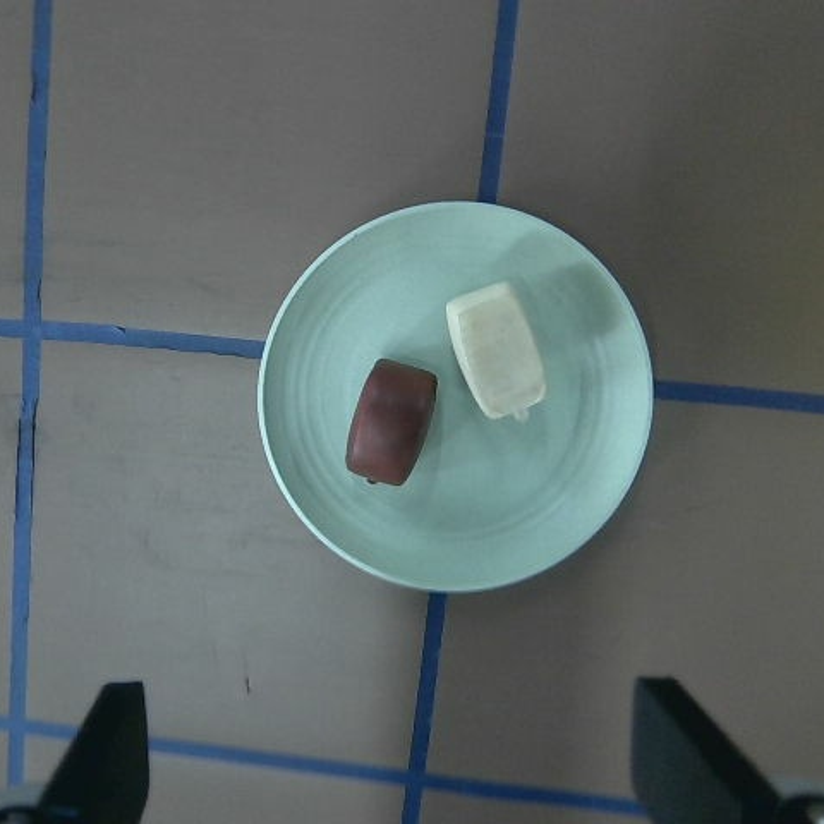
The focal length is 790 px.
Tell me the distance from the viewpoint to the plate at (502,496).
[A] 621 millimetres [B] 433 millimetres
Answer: B
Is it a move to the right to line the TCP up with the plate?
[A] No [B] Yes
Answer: B
